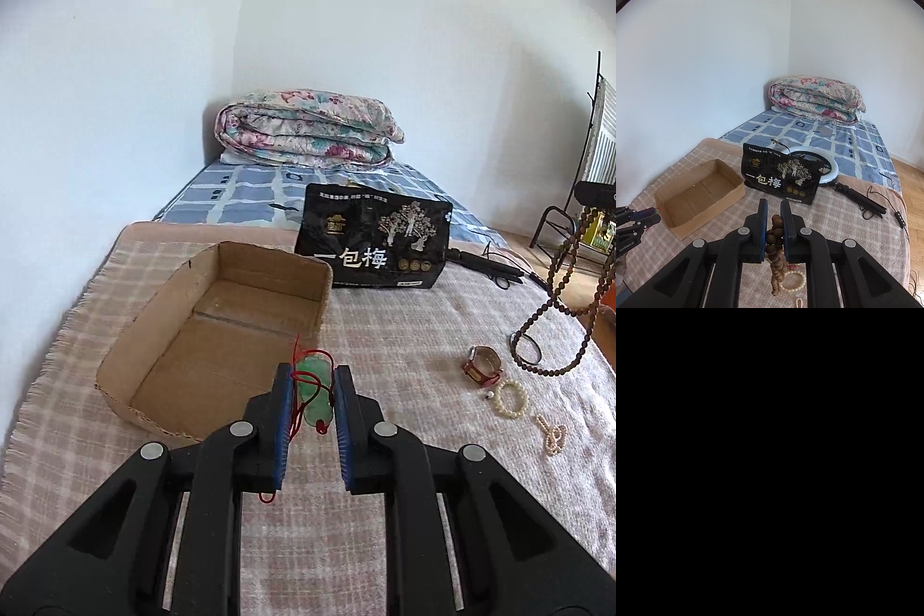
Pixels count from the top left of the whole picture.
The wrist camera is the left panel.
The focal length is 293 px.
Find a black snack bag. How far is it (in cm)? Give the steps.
Location: (373, 242)
Edge pixels: (364, 287), (381, 191)
Size in the image = sqrt((381 - 364)^2 + (287 - 191)^2) = 97 px
Physical size: about 14.4 cm
Distance = focal length * physical size / size in the image = 293 * 14.4 / 97 = 43.5 cm
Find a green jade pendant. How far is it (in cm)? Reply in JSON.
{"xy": [316, 393], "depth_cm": 11.0}
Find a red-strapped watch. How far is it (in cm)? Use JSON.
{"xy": [483, 363], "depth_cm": 34.4}
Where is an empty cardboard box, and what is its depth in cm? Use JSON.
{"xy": [215, 341], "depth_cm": 32.1}
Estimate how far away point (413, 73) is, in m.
1.19
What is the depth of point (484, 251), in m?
0.60
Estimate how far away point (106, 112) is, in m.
0.33
